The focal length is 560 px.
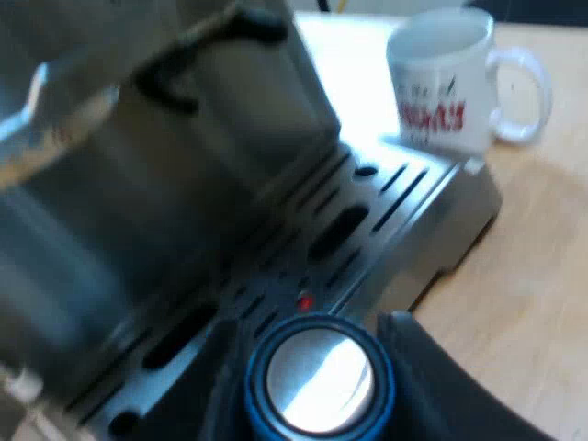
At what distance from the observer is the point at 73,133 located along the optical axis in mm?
198

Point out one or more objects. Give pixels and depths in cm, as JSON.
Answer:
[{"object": "mug", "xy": [446, 78], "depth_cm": 40.1}, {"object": "blue tamper", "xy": [320, 381], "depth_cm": 9.6}]

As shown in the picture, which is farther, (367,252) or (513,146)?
(513,146)

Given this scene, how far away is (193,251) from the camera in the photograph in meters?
0.37

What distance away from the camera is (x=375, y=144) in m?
0.41

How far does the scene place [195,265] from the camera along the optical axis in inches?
14.47

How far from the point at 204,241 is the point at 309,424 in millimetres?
290

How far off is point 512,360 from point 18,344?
270 millimetres

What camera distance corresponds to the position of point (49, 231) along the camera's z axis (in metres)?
0.29

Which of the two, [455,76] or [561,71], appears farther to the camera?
[561,71]

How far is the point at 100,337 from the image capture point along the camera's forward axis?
1.098 feet

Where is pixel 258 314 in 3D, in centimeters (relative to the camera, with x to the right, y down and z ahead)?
(-2.5, 4.6, 32.1)

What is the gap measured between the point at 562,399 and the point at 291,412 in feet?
0.82

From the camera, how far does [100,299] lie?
0.33 metres

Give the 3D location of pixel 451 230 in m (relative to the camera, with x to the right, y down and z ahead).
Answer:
(0.094, -0.003, 0.351)

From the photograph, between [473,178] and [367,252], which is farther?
[473,178]

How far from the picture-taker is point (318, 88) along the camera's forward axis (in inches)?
16.40

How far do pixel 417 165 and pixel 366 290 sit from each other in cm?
10.8
